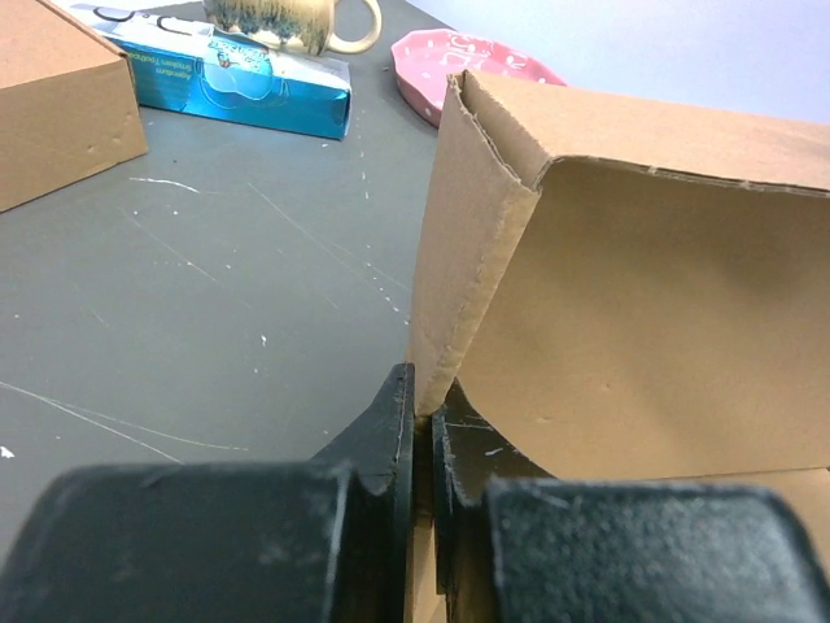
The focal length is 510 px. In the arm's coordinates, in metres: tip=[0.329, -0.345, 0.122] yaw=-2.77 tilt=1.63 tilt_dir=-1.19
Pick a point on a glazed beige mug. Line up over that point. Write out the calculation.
Glazed beige mug: at (280, 25)
Where the gripper would land: (424, 377)
Error right in the picture ≈ -0.105 m
Error up in the picture ≈ 0.325 m
Picture right, in the arm's axes = (cos(yaw), sin(yaw)) = (cos(-2.77), sin(-2.77)) = (-0.932, -0.363)
Picture up, in the arm's axes = (-sin(yaw), cos(yaw)) = (0.363, -0.932)
Move = error right · picture right + error up · picture up = -0.105 · (-0.932, -0.363) + 0.325 · (0.363, -0.932) = (0.216, -0.265) m
Target = tip + move = (0.329, -0.345) + (0.216, -0.265) = (0.545, -0.610) m
Distance to move = √(0.216² + (-0.265)²) = 0.342 m
Lined up before moving (within 0.02 m)? 0.342 ≥ 0.02, so no
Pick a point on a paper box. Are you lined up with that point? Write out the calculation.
Paper box: at (195, 70)
Where the gripper would land: (424, 377)
Error right in the picture ≈ -0.152 m
Error up in the picture ≈ 0.272 m
Picture right, in the arm's axes = (cos(yaw), sin(yaw)) = (cos(-2.77), sin(-2.77)) = (-0.932, -0.363)
Picture up, in the arm's axes = (-sin(yaw), cos(yaw)) = (0.363, -0.932)
Move = error right · picture right + error up · picture up = -0.152 · (-0.932, -0.363) + 0.272 · (0.363, -0.932) = (0.240, -0.198) m
Target = tip + move = (0.329, -0.345) + (0.240, -0.198) = (0.569, -0.543) m
Distance to move = √(0.240² + (-0.198)²) = 0.311 m
Lined up (within 0.02 m)? 0.311 ≥ 0.02, so no
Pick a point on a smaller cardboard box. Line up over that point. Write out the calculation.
Smaller cardboard box: at (70, 123)
Where the gripper would land: (424, 377)
Error right in the picture ≈ -0.187 m
Error up in the picture ≈ 0.175 m
Picture right, in the arm's axes = (cos(yaw), sin(yaw)) = (cos(-2.77), sin(-2.77)) = (-0.932, -0.363)
Picture up, in the arm's axes = (-sin(yaw), cos(yaw)) = (0.363, -0.932)
Move = error right · picture right + error up · picture up = -0.187 · (-0.932, -0.363) + 0.175 · (0.363, -0.932) = (0.238, -0.095) m
Target = tip + move = (0.329, -0.345) + (0.238, -0.095) = (0.567, -0.440) m
Distance to move = √(0.238² + (-0.095)²) = 0.256 m
Lined up before moving (within 0.02 m)? 0.256 ≥ 0.02, so no
